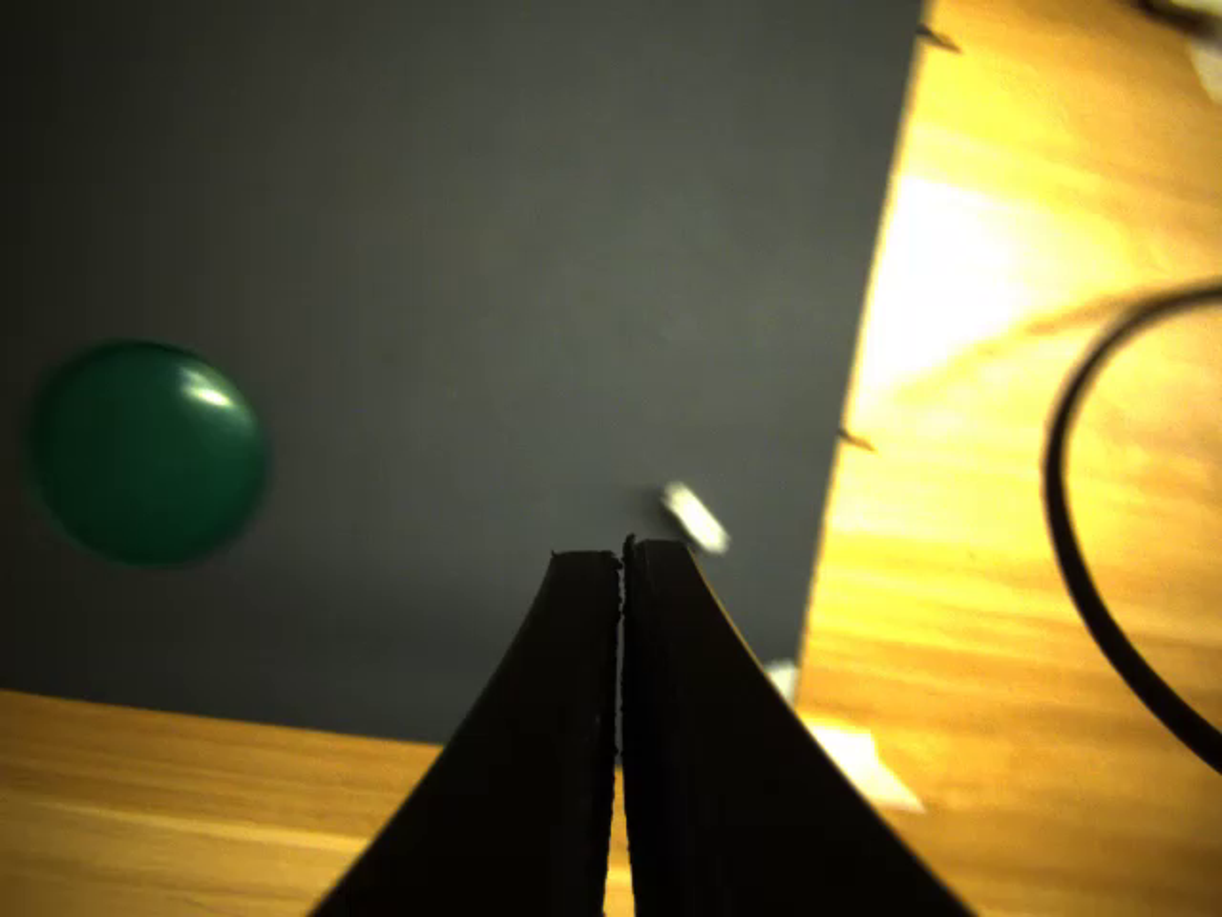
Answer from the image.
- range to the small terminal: 14.2 in
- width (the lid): 2.6 in
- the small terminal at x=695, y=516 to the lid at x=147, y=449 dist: 6.5 in
